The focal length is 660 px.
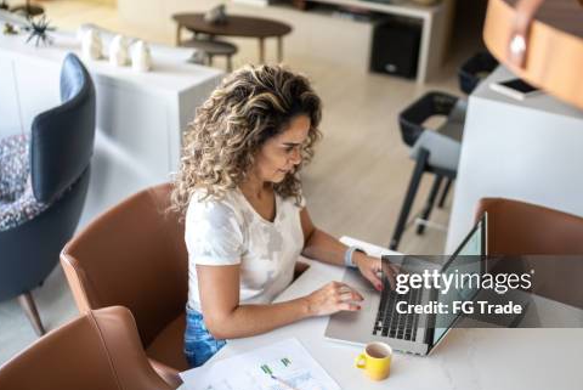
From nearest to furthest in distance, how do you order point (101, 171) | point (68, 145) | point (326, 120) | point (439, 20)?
point (68, 145) → point (101, 171) → point (326, 120) → point (439, 20)

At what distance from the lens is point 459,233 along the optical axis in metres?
3.10

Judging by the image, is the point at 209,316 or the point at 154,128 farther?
the point at 154,128

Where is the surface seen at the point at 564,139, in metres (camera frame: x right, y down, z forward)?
(1.14, -0.23, 2.74)

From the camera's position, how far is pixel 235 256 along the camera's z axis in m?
1.74

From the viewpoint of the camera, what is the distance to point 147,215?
2015 millimetres

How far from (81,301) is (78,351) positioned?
12.3 inches

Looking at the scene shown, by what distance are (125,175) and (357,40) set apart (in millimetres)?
3768

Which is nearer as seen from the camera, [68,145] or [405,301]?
[405,301]

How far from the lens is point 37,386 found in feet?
4.56

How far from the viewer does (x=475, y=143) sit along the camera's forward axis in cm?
293

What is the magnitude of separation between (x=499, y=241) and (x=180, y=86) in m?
1.48

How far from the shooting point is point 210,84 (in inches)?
119

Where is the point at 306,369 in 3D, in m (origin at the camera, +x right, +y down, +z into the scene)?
(0.04, 0.42, 1.57)

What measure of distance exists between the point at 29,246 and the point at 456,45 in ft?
19.7

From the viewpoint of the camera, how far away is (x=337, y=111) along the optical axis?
5396mm

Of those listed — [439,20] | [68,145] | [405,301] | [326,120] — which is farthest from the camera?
[439,20]

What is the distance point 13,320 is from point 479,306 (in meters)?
2.04

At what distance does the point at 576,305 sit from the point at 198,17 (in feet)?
15.1

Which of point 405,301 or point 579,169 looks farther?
point 579,169

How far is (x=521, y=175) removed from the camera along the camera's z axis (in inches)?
113

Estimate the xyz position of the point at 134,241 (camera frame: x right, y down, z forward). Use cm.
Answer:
(-46, 14, 196)

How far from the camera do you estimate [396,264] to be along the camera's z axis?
200cm
